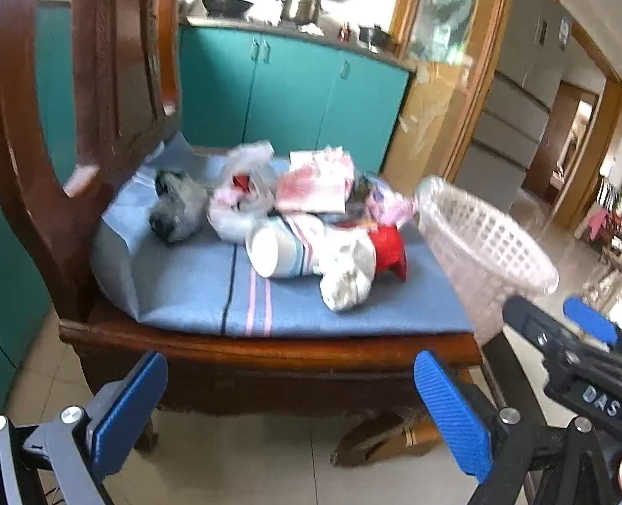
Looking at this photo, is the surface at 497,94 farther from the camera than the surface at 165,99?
Yes

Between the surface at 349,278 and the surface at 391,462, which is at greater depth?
The surface at 391,462

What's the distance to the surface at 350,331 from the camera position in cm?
Approximately 25.8 centimeters

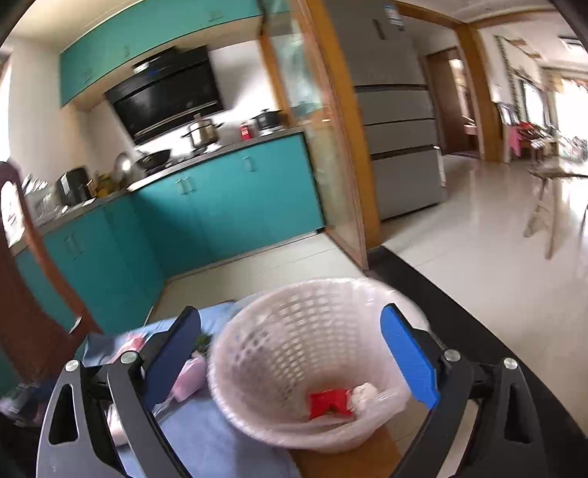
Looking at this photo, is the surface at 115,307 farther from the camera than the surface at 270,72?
No

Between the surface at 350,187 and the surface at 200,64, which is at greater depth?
The surface at 200,64

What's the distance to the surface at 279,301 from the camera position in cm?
Approximately 39.0 centimeters

